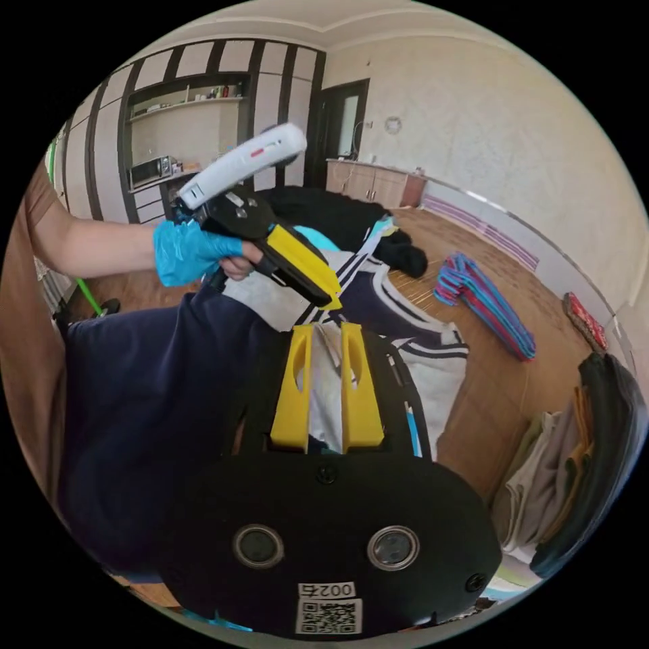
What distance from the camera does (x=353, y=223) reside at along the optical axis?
2.408 ft

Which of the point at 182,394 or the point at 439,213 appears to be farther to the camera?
the point at 439,213

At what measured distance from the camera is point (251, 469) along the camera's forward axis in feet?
0.144

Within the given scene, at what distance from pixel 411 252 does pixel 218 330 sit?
2.507 ft

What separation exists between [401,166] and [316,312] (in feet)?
11.200

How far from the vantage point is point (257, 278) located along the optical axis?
1.637ft

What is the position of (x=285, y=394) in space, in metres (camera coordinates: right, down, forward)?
(-0.017, 0.027, 0.073)

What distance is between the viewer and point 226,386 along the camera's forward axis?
0.335m

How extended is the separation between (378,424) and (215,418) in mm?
346

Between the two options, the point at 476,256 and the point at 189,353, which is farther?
the point at 476,256

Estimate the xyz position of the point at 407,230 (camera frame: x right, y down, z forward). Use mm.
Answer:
(653, -783, 1321)

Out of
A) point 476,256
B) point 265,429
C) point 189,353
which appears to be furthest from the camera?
point 476,256

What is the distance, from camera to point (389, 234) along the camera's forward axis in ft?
2.752

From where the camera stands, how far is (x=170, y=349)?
32.4 cm

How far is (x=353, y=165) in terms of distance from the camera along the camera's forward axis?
2348 millimetres

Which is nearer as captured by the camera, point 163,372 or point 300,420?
point 300,420

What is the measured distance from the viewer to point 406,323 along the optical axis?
0.523 meters

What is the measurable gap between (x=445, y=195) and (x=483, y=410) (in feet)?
10.017

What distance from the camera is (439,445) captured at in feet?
1.008

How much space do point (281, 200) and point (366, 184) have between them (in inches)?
90.28

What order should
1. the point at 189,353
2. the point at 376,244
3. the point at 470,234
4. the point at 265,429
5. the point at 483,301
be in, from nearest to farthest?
1. the point at 265,429
2. the point at 189,353
3. the point at 483,301
4. the point at 376,244
5. the point at 470,234

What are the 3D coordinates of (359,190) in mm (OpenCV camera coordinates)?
(540, -2181, 2531)

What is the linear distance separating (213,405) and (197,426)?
0.052 meters
